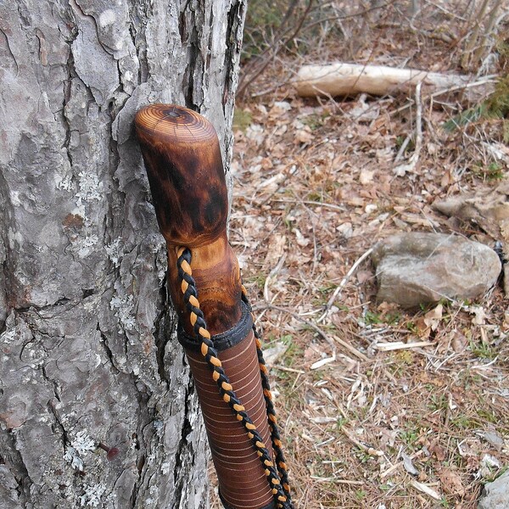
* **the leather grip wrap seen at (230, 431) aperture needed:** 3.9 centimeters
